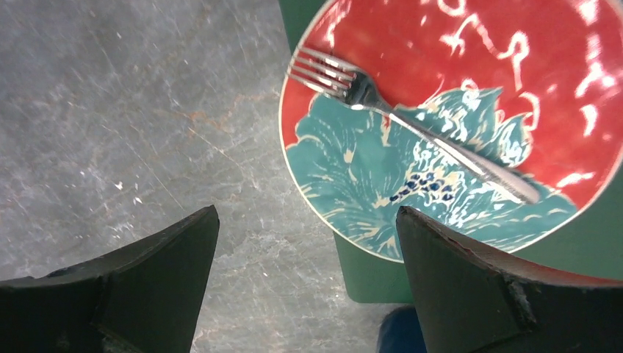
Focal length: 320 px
Give me the side offset to the plate at <498, 70>, measured from the fingertips. A rough figure will do. Reply in plain English. In the left-right direction, the plate at <498, 70> is displaced from the claw by 119 millimetres to the right.
How much approach distance remains between the fingertips and the silver fork at <330, 75>? A rough figure will do. Reply in plain English. Only counting the approach direction, the silver fork at <330, 75> is forward of the fingertip plane by 107 millimetres.
How deep is the plate at <498, 70> relative to the fingertips, in the gripper's pointing direction? A rough figure will do. Reply in plain English. Looking down the gripper's axis, the fingertips are behind the plate at <498, 70> by 94 millimetres.
Say whether the silver fork at <330, 75> is left of the gripper. no
